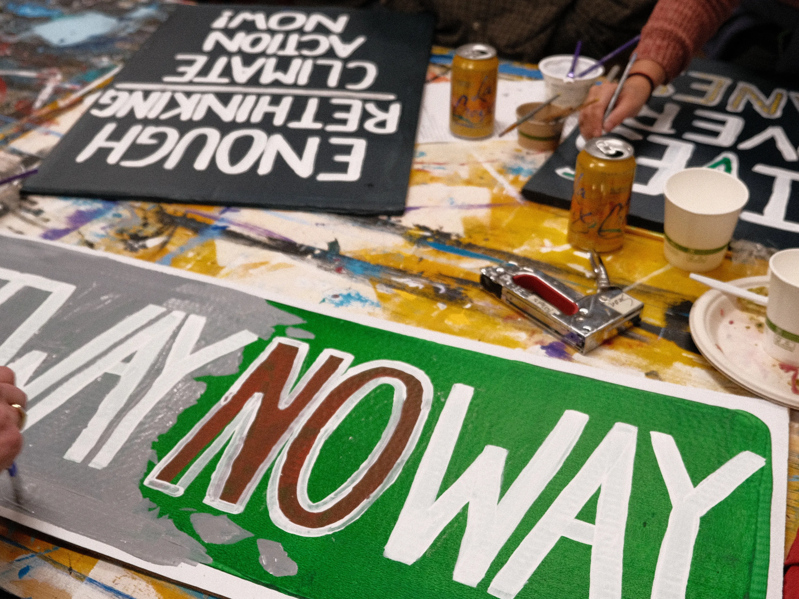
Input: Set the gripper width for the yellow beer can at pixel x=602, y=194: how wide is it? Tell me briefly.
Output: The yellow beer can at pixel x=602, y=194: about 5.7 cm.
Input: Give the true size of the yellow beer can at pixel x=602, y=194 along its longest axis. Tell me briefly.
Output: Probably 11.8 cm.
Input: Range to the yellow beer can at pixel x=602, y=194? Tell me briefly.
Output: Approximately 99.6 cm.
